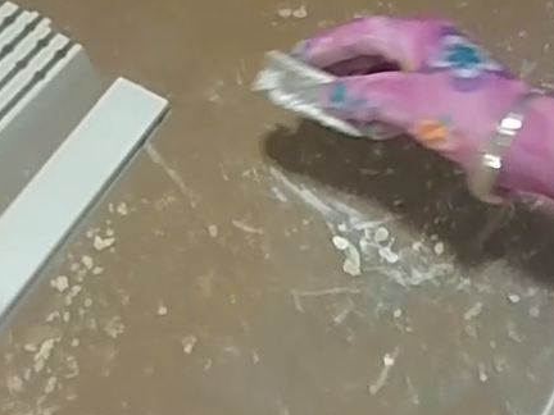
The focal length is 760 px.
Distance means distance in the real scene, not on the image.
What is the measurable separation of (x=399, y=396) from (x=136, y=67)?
0.949 ft

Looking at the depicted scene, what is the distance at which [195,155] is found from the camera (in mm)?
513

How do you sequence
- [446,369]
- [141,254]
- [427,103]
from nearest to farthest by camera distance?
[427,103] < [446,369] < [141,254]

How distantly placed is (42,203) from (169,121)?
96mm

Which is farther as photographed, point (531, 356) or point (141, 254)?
point (141, 254)

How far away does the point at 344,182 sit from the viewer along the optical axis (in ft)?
1.63

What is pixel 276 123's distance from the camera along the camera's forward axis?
0.52 meters

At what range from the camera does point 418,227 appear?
0.48 meters

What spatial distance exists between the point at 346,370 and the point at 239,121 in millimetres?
185

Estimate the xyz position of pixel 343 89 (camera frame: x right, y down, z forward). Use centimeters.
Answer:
(3.4, -6.1, 38.5)

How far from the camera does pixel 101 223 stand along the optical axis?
1.620 ft

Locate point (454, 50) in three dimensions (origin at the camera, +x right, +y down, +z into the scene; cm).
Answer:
(8.7, -7.7, 36.3)

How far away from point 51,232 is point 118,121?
83mm

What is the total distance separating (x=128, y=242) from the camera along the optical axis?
48.8cm

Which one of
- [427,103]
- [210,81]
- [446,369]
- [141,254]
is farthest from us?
[210,81]

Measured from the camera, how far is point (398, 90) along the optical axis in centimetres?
36.5

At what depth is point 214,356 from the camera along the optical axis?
45.2cm

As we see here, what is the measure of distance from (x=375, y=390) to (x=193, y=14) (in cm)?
30.4

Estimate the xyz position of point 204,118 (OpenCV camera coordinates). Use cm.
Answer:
(-4.9, -6.1, 52.5)

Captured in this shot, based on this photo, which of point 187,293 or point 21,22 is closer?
point 187,293

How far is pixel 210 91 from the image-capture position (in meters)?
0.53

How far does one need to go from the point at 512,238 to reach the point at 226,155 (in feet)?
0.64

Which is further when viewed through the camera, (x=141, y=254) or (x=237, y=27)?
(x=237, y=27)
